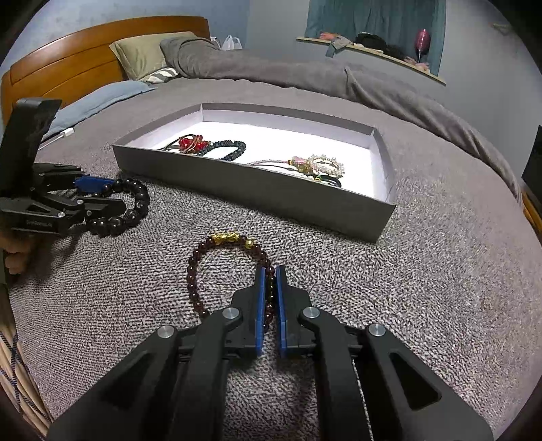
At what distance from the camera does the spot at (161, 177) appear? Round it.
Approx. 18 centimetres
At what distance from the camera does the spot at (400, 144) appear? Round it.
Approx. 32 centimetres
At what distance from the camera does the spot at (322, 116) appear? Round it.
Approx. 26 centimetres
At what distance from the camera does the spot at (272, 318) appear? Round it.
Approx. 10 centimetres
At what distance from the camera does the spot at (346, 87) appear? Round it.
Approx. 56 centimetres
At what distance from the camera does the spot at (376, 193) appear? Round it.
Approx. 18 centimetres
